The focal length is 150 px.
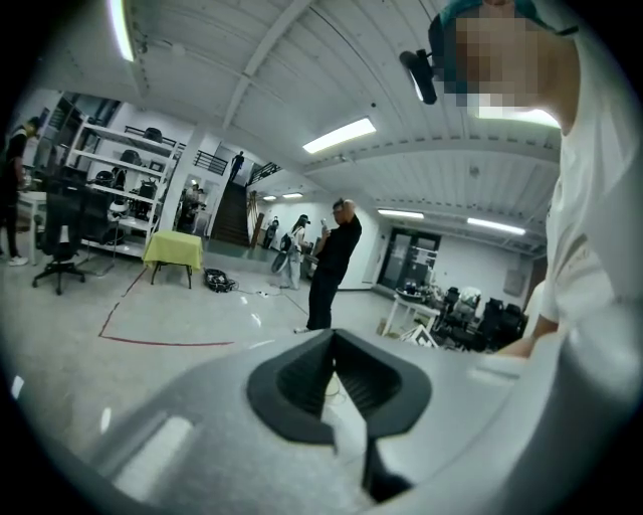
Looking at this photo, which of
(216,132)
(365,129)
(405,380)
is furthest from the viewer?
(216,132)

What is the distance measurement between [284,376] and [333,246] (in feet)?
5.151

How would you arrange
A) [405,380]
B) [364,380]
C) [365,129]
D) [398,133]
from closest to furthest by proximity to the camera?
[405,380] < [364,380] < [365,129] < [398,133]

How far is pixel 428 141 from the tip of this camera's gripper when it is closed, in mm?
2964

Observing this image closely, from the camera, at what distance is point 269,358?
64 mm

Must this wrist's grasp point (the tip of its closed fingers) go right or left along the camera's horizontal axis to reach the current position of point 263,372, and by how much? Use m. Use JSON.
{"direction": "left", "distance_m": 0.035}

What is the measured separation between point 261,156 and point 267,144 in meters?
0.325

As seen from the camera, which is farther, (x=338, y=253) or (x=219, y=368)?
(x=338, y=253)

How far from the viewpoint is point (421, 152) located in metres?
1.864

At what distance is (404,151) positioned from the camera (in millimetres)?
2035

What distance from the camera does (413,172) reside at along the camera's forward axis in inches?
101.32

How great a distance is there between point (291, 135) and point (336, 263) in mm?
2782

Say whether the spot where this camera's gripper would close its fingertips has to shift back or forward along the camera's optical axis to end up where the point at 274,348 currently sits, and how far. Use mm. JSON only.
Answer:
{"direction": "back", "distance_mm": 37}

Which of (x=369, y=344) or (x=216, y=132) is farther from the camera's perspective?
(x=216, y=132)

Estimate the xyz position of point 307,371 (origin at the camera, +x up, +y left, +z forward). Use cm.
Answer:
(-6.5, 1.0, 7.2)

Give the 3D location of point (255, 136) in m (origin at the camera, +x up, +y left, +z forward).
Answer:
(2.693, 1.583, 2.694)

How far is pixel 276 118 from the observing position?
2100 mm

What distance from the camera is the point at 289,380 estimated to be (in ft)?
0.197

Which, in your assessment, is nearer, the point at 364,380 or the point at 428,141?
the point at 364,380

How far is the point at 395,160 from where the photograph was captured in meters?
2.429

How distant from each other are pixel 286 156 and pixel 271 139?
23.97 inches

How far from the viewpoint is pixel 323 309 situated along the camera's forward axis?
1621mm

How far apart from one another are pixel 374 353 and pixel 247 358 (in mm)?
64

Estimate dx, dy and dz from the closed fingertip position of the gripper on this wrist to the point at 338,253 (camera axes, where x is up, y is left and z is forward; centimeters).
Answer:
(7.7, -11.7, 148.4)

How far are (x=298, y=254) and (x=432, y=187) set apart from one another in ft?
11.329

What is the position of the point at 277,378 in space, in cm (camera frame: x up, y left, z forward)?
(-5.3, 2.1, 5.3)

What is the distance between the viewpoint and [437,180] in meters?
2.505
